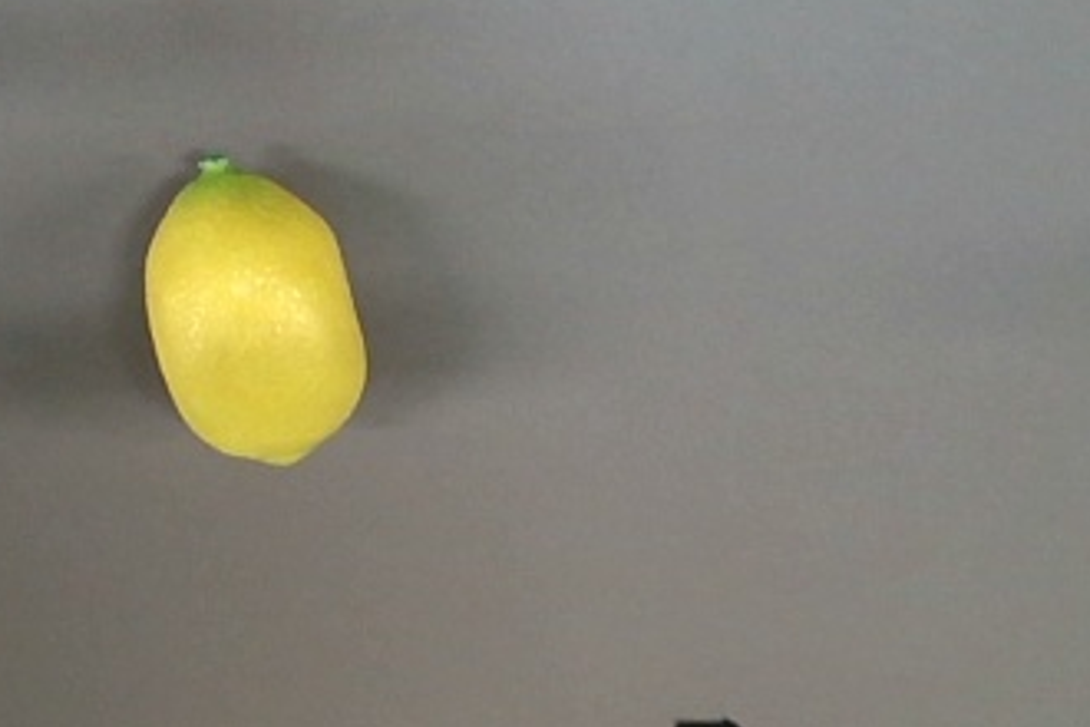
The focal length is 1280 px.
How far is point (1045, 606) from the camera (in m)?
0.44
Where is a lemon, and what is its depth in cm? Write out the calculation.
Position in the image: (249, 295)
Edges: (212, 157), (289, 464)
Apparent size = sqrt((289 - 212)**2 + (464 - 157)**2) = 317 px
Physical size ~ 9.4 cm
Distance = focal length * physical size / apparent size = 1280 * 9.4 / 317 = 38.0 cm
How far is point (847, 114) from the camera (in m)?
0.39
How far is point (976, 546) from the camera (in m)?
0.43
